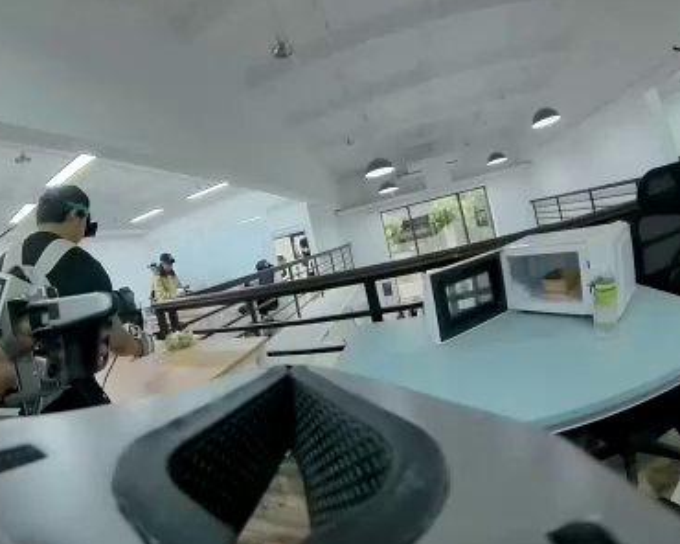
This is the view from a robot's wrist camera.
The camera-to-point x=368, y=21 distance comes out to 2.56 m.
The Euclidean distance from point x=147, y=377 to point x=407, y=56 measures 4.81 m.
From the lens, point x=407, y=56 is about 3.43 m away.
